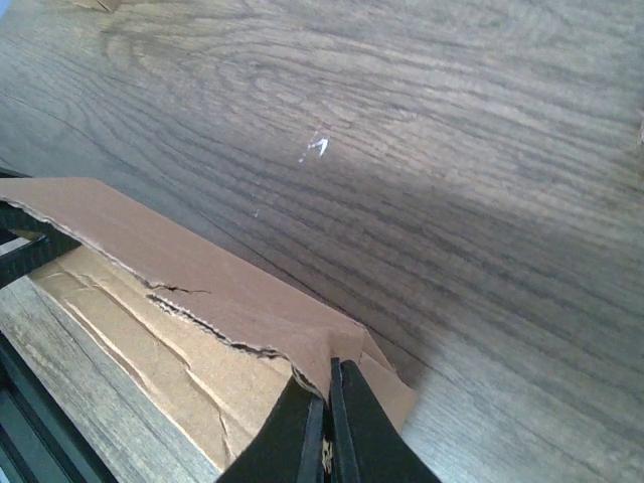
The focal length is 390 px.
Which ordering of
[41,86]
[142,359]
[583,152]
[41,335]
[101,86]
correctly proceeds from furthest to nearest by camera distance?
[41,86]
[101,86]
[41,335]
[583,152]
[142,359]

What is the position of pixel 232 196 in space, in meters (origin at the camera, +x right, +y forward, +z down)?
(-0.062, 0.279, -0.032)

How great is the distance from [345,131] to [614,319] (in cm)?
17.8

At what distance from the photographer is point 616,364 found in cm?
17.4

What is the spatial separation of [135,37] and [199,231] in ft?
0.731

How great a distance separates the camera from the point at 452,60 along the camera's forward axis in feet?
0.783

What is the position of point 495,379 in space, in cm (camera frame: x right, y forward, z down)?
(8.6, 19.0, 6.8)

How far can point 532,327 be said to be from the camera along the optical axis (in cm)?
18.9

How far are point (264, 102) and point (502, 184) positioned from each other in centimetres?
17.5

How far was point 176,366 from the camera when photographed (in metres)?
0.152

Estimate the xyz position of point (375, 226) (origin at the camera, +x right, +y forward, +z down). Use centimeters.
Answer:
(3.3, 23.3, -0.9)

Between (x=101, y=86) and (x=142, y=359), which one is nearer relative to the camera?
(x=142, y=359)

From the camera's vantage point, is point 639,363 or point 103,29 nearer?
point 639,363

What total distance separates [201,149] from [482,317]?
0.752 feet

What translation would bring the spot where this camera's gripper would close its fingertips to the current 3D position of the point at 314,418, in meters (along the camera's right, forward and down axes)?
(-0.003, -0.026, -0.003)

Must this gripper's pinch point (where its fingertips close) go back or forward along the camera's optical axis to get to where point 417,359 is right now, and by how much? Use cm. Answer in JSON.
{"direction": "forward", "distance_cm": 11.1}

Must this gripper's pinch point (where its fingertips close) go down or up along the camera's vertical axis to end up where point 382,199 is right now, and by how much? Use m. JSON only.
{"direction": "up", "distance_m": 0.059}

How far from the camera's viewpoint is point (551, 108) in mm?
210

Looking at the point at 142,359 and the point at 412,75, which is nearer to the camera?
the point at 142,359

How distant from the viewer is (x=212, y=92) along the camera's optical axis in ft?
1.021

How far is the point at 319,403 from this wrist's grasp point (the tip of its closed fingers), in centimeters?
2.1

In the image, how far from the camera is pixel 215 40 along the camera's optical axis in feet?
1.063

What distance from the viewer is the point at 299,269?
245 mm

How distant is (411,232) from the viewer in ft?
0.734

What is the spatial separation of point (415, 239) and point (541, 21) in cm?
14.6

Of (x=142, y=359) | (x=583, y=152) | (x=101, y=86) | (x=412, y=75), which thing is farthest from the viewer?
(x=101, y=86)

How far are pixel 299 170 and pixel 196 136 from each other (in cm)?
10.0
